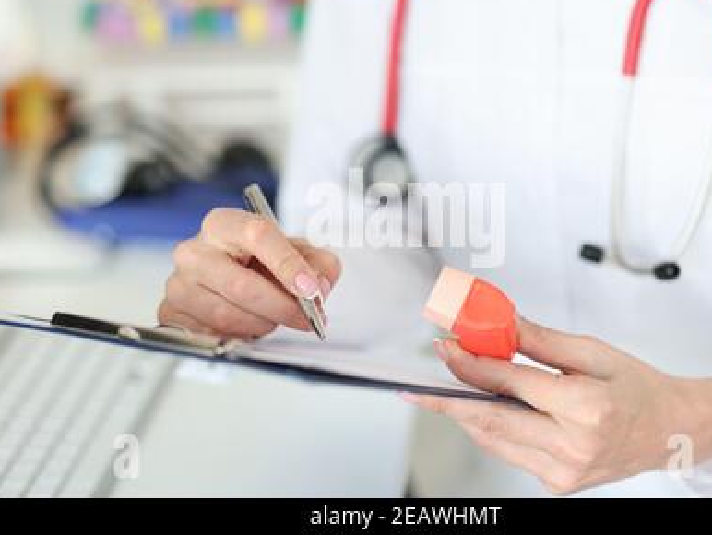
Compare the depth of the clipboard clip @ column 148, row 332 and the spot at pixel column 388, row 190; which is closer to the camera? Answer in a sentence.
The clipboard clip @ column 148, row 332 and the spot at pixel column 388, row 190 differ in depth, and the closer of them is the clipboard clip @ column 148, row 332.
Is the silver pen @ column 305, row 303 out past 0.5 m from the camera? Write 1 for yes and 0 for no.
1
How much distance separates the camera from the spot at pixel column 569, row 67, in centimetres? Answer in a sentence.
The depth of the spot at pixel column 569, row 67 is 101 cm.
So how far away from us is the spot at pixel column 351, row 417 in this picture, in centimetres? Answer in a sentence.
Looking through the camera, the spot at pixel column 351, row 417 is about 111 cm away.
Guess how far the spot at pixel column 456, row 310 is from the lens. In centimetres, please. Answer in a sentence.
Relative to the camera, the spot at pixel column 456, row 310 sits at a depth of 82 cm.
